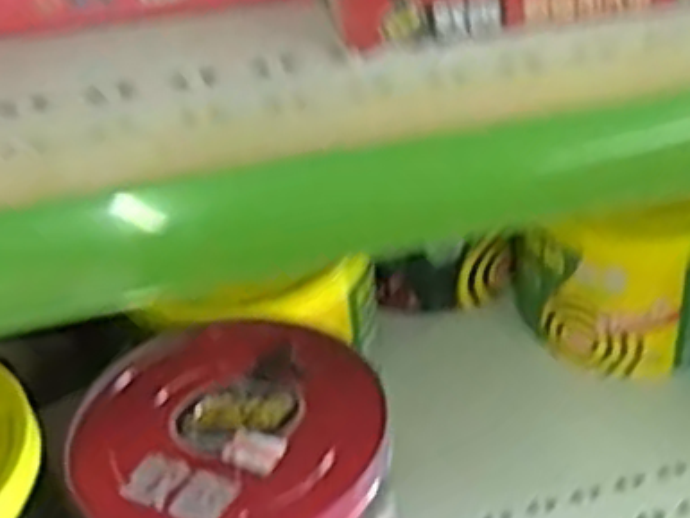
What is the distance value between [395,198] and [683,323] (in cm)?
31.9

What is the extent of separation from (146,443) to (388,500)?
109 millimetres

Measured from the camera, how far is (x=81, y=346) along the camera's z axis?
2.028ft

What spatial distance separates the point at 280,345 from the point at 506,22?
0.22 meters

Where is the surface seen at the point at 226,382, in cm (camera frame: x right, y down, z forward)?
(-5.2, 5.6, 48.0)

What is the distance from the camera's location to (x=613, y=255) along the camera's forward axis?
54.1 centimetres

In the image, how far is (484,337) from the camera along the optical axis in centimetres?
63.4

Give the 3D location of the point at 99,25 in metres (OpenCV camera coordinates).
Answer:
(-0.080, -0.078, 0.362)

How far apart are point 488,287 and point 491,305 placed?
0.01 meters

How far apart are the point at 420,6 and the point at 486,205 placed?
0.235 feet

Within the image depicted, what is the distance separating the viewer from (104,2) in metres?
0.36

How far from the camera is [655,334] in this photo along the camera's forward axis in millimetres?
569

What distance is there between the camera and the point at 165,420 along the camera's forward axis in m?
0.47

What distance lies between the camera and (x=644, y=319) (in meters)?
0.56

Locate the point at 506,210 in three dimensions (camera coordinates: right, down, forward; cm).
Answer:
(4.8, -1.4, 30.5)

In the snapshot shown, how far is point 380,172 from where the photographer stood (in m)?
0.29

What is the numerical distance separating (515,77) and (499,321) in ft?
1.09

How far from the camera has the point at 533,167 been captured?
0.980ft
